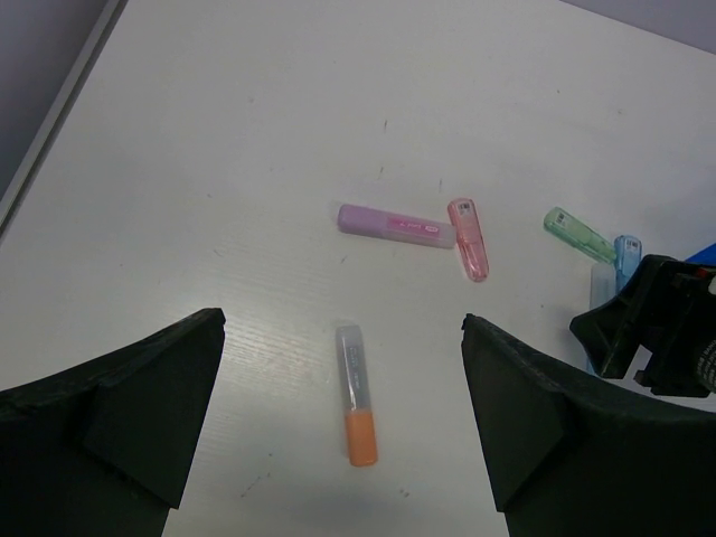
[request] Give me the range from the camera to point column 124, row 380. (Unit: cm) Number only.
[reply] 8.8
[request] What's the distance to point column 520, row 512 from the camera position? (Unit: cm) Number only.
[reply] 9.4
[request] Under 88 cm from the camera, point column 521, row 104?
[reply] Yep
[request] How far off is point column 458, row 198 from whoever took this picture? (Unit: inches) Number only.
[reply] 18.0
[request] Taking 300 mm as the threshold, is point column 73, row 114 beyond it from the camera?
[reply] Yep
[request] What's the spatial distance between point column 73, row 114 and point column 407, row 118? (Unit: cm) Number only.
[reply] 33.1
